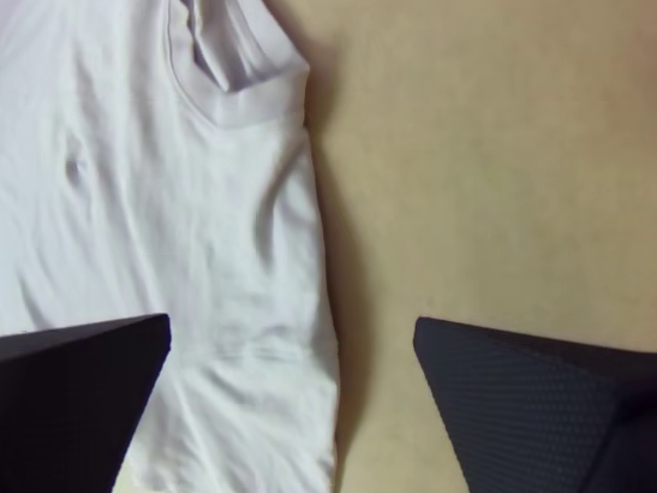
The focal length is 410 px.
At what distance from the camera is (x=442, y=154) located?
0.619ft

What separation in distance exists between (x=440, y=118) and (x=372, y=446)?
0.583ft

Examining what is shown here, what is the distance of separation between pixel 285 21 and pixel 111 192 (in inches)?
7.17

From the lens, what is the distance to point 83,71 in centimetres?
29.7

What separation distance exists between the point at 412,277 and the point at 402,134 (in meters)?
0.070

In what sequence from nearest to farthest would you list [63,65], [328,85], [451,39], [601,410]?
1. [601,410]
2. [451,39]
3. [328,85]
4. [63,65]

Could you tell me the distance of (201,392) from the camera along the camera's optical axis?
0.844 feet

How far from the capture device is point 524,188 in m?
0.175

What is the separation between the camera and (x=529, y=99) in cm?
16.9

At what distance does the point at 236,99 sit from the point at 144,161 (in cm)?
8.6

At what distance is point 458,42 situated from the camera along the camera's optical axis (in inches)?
7.07

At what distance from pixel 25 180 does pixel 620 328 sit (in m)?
0.508

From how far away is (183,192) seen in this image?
0.830 ft

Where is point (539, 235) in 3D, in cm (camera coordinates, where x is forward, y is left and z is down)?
(17.3, -9.8, -0.4)

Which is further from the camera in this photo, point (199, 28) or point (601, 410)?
point (199, 28)

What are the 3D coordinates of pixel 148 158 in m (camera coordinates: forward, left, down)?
(0.264, 0.125, -0.061)

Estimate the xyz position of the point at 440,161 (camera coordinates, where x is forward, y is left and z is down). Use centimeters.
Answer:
(19.0, -5.4, -4.0)

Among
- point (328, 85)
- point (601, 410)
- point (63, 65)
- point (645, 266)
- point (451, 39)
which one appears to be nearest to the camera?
point (601, 410)

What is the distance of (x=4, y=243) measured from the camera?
38.3 centimetres

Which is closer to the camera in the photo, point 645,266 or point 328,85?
point 645,266

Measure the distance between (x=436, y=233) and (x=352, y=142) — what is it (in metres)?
0.063

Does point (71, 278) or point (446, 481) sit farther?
point (71, 278)

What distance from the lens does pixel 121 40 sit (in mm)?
275
